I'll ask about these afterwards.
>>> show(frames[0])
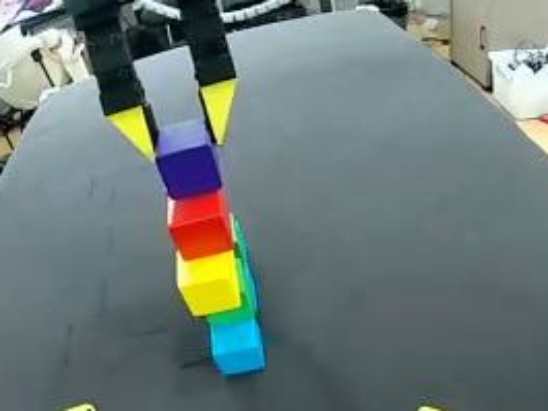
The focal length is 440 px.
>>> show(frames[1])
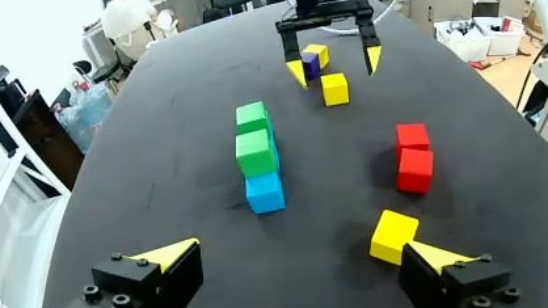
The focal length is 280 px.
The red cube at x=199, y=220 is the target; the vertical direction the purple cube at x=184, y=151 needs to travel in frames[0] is down.
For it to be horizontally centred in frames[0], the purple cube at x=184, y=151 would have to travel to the right.
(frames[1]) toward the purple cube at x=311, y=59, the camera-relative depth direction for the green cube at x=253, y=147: farther
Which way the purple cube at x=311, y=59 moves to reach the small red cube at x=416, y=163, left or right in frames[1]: right.
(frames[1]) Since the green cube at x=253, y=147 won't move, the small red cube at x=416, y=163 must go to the left in the image to meet it.
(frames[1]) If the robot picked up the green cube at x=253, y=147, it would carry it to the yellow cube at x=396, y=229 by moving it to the right in the frame.
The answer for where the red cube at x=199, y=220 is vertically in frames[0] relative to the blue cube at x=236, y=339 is up.
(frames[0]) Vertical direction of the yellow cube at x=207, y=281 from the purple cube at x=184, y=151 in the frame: down
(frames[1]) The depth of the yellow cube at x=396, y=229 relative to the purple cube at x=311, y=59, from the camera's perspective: closer.
